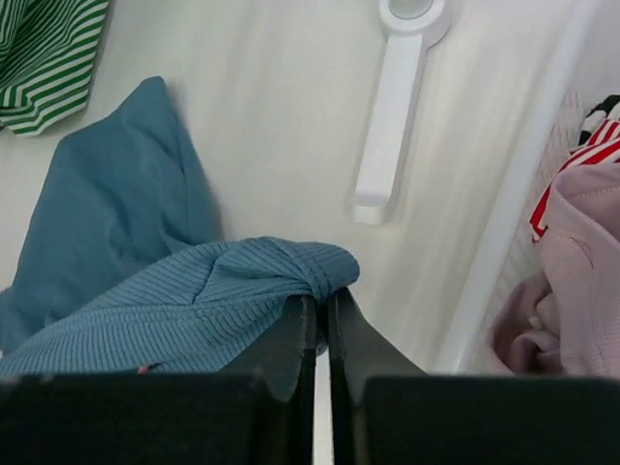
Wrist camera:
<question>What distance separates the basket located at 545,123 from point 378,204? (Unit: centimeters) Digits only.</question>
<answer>13</answer>
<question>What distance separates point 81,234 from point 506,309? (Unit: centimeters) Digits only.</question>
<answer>36</answer>
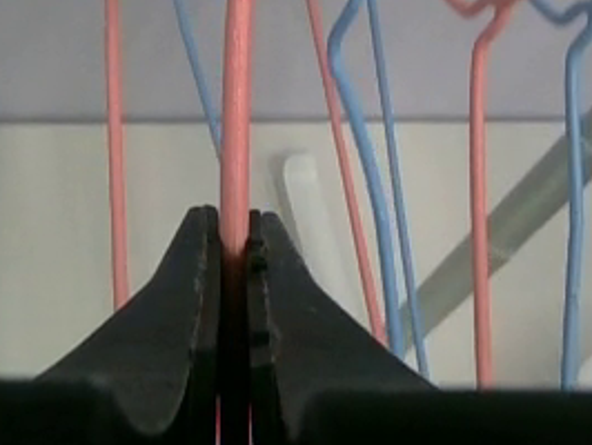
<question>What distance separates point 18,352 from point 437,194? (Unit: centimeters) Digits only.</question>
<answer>37</answer>
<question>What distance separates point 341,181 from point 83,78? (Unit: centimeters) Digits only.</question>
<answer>23</answer>
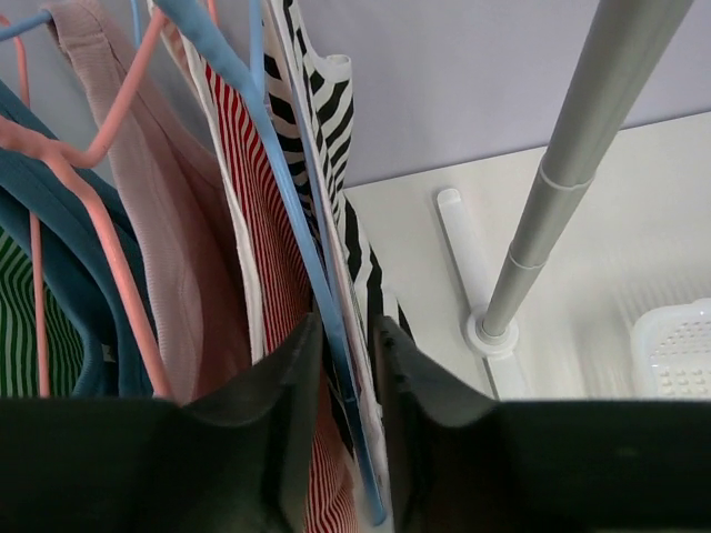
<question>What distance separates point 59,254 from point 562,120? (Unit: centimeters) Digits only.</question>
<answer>27</answer>
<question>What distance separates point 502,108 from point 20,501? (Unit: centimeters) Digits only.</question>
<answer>53</answer>
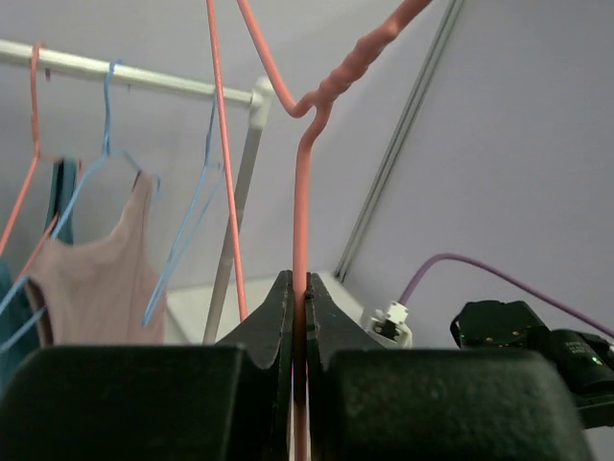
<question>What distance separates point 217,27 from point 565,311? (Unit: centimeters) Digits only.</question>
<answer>86</answer>
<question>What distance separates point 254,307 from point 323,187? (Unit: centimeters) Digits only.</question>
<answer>36</answer>
